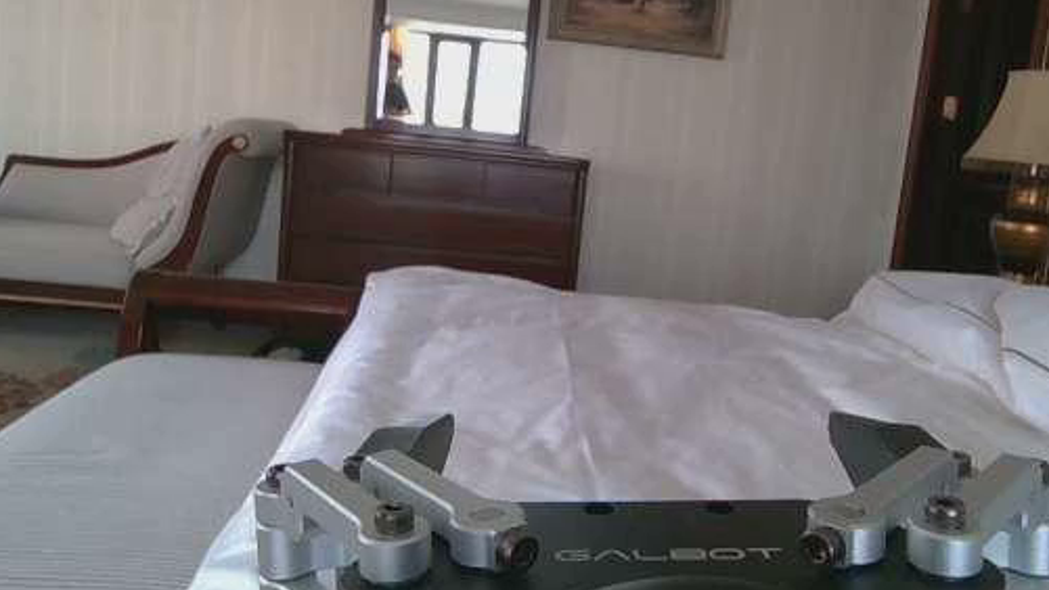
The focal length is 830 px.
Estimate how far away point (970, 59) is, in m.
3.661
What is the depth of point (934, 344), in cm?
155.5
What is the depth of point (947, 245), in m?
3.723
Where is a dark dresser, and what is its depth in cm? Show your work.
Position in the image: (373, 199)
Endpoints: (283, 202), (581, 225)
Size in pixels = √((581 − 283)² + (225 − 202)²) = 299 px
Actual size ≈ 112.6 cm
Depth = focal length × actual size / size in pixels = 830 × 112.6 / 299 = 312.6 cm
